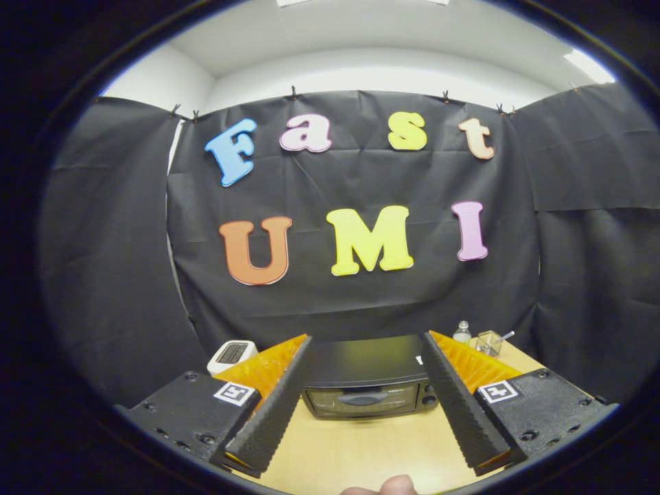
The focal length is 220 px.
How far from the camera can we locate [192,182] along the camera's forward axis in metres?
0.86

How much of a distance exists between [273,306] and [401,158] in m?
0.92

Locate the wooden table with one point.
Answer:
[362, 447]

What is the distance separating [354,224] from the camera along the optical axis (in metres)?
0.89

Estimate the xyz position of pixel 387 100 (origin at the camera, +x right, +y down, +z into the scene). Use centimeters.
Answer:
(24.2, -85.1, 84.3)

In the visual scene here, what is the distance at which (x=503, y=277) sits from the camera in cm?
82.8

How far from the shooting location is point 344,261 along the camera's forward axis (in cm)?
89.1

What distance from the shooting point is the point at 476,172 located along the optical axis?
2.795 ft

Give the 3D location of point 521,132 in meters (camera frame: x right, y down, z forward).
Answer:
(1.084, -0.822, 0.744)

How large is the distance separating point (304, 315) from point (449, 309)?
25.40 inches

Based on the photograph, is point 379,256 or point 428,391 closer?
point 428,391

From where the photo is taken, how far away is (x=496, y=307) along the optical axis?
2.720 feet

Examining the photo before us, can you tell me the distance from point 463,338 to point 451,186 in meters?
0.74

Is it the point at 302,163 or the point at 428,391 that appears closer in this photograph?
the point at 428,391

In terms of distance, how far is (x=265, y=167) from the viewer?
874 mm

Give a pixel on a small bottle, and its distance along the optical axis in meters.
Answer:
(463,333), 0.575 meters

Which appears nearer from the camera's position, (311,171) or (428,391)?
(428,391)

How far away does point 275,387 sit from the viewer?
8.0cm

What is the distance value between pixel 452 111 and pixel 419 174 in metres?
0.56

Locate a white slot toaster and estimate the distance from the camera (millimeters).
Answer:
[232, 355], 562 millimeters

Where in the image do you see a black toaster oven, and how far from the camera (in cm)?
(368, 382), 39.3 cm
